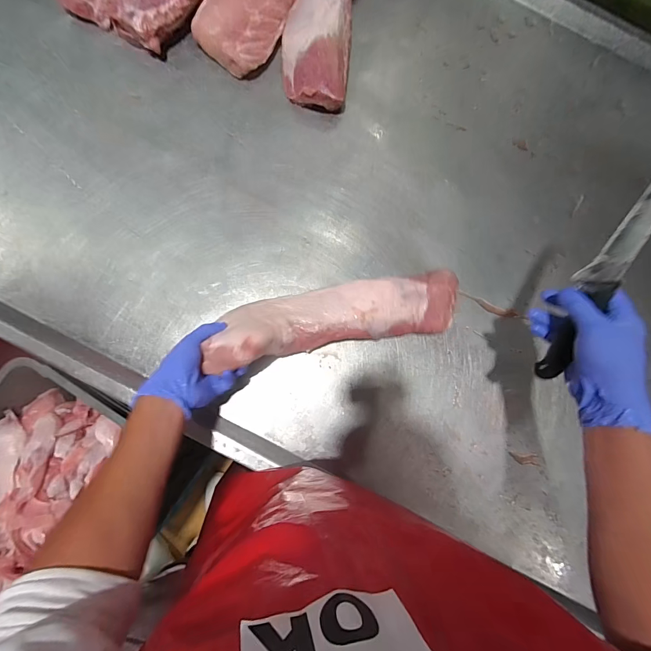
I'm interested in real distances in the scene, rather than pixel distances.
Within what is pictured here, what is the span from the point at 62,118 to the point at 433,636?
918 mm

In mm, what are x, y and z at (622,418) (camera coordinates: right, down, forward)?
(304, 94, 350)

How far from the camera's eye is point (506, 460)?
2.044 feet

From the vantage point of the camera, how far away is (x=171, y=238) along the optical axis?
64.3 centimetres

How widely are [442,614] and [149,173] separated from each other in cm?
76.1

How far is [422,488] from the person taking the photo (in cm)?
59.9

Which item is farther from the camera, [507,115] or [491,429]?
[507,115]

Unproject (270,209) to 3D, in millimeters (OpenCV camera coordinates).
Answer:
(-106, -222, 663)

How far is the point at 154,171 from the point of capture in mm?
657

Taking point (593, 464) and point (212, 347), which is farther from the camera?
point (212, 347)

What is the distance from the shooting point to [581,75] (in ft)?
2.486

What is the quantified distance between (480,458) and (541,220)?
1.588 feet

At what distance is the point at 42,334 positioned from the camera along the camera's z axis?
0.579 m

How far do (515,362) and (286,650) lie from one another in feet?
2.013

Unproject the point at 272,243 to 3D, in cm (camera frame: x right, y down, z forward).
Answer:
(-9.9, -15.4, 65.4)

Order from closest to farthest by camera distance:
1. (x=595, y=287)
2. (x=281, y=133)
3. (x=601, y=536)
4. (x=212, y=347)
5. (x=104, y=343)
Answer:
1. (x=601, y=536)
2. (x=595, y=287)
3. (x=212, y=347)
4. (x=104, y=343)
5. (x=281, y=133)

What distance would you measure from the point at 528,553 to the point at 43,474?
909 millimetres

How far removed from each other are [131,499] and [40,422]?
1.783ft

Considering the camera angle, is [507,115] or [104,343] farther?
[507,115]

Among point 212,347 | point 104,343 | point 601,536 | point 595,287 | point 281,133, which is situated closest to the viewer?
point 601,536

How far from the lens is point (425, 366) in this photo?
63.9cm

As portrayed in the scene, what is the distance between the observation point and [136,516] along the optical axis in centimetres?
34.9

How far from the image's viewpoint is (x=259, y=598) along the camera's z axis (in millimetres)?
218
